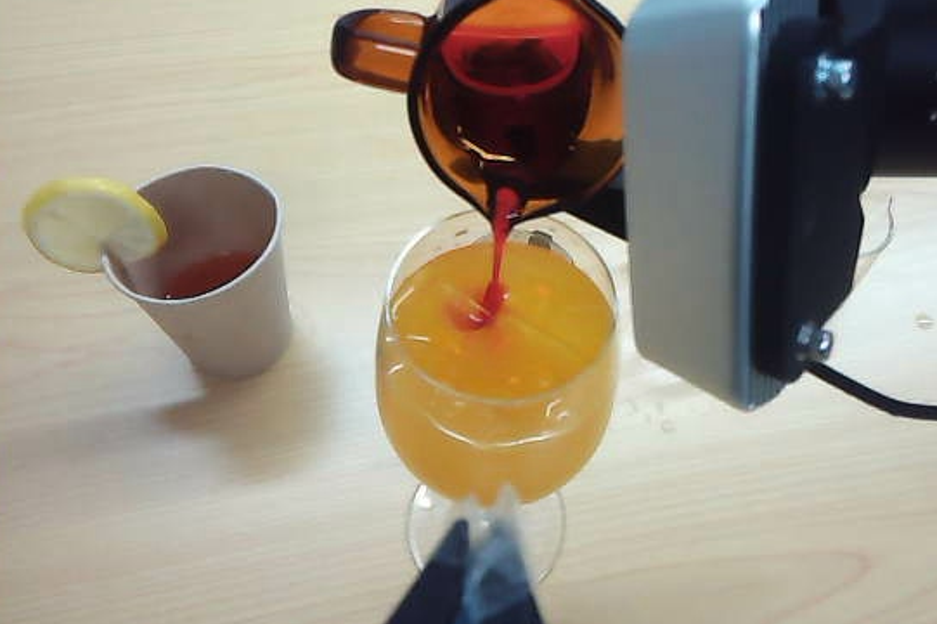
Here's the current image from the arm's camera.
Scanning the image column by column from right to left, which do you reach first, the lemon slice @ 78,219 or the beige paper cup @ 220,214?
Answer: the beige paper cup
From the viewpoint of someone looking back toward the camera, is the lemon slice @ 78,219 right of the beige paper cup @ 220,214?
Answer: yes
